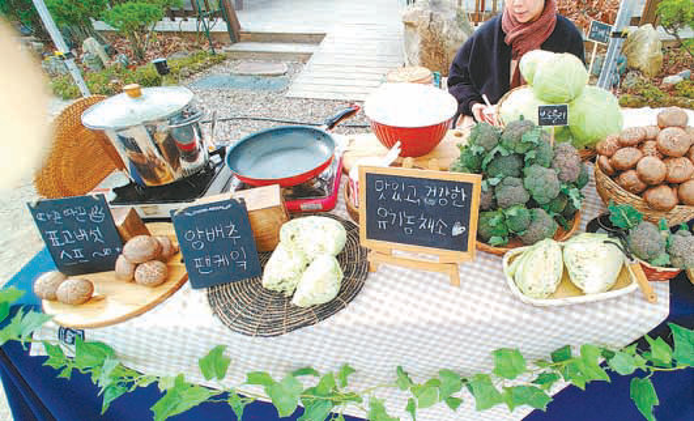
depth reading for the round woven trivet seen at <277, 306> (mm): 1001
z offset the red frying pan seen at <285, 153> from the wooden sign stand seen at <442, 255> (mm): 239
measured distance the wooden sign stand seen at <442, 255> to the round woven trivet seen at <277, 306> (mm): 389
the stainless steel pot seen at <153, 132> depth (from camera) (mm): 1103
